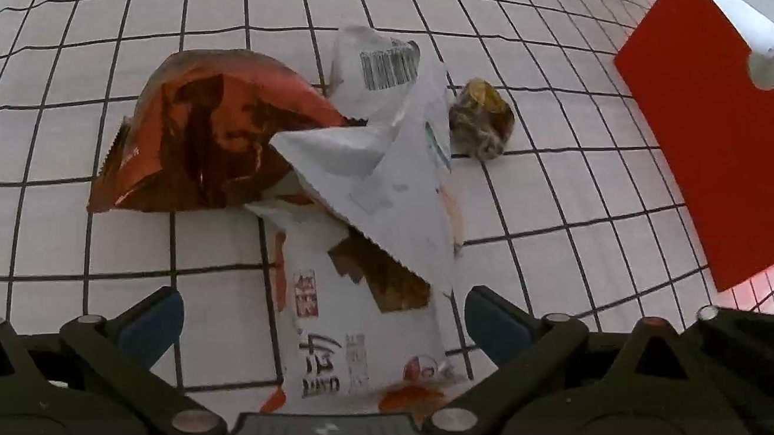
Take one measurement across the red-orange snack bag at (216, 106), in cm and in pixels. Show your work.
Actual size ≈ 6.0 cm
Edge pixels: (216, 50), (217, 207)
Size in pixels = √((217 − 216)² + (207 − 50)²) = 157 px
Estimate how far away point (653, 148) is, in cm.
25.6
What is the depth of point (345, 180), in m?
0.133
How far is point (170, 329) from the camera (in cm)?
11.8
